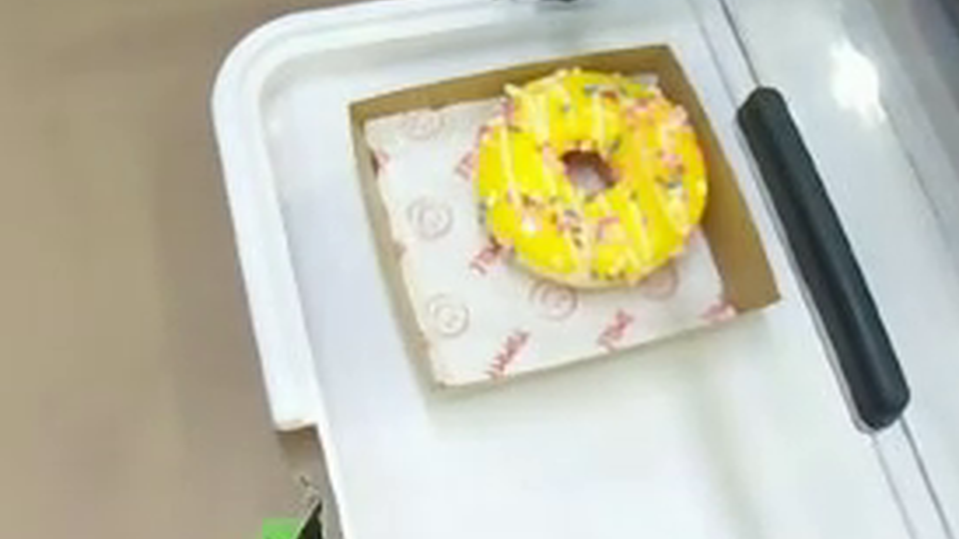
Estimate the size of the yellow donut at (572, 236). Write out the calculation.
Physical span ≈ 9.1 cm
Edge pixels: (477, 178), (705, 178)
Apparent span = 705 - 477 = 228 px
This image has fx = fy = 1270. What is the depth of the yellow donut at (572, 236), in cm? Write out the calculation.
Depth = focal length · physical span / apparent span = 1270 · 9.1 / 228 = 50.7 cm
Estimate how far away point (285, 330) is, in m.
0.452
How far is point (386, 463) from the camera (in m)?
0.454
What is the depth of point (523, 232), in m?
0.489
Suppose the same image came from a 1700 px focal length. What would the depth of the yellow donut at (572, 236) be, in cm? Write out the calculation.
Depth = focal length · physical span / apparent span = 1700 · 9.1 / 228 = 67.9 cm
